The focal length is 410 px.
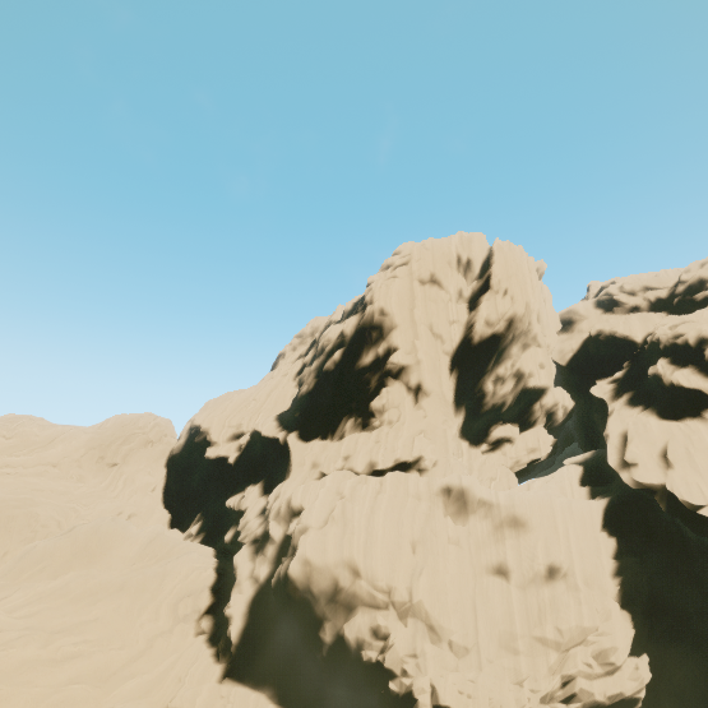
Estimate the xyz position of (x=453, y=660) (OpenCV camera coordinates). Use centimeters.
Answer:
(501, 1538, 1989)

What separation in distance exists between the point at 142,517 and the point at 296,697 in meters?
27.3

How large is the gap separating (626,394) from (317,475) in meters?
26.2

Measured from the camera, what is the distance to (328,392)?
3320cm

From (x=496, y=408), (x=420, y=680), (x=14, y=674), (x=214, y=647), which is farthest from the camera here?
(x=496, y=408)

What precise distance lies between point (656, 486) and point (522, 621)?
10871 millimetres

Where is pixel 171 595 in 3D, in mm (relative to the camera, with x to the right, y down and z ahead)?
(-12778, 16987, 28148)

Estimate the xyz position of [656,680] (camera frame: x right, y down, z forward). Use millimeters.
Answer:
(14576, 15763, 19029)

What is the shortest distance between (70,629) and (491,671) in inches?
958

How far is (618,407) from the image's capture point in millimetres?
31999

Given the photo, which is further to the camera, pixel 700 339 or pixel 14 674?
pixel 700 339

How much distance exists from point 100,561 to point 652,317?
5265 cm

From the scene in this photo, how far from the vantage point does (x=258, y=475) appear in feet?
121

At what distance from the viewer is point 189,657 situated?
24.7 metres

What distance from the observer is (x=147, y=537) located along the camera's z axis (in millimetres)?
32620

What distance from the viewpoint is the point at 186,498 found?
44600mm

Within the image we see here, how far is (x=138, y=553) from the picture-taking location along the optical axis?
31487 mm

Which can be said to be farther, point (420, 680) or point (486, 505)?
point (486, 505)

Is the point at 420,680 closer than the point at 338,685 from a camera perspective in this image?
Yes

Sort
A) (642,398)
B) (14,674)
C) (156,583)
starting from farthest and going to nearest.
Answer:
(642,398) → (156,583) → (14,674)

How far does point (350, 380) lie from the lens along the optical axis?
3198 cm

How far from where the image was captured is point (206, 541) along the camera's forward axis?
1462 inches

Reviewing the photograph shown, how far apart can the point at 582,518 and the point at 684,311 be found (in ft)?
90.3
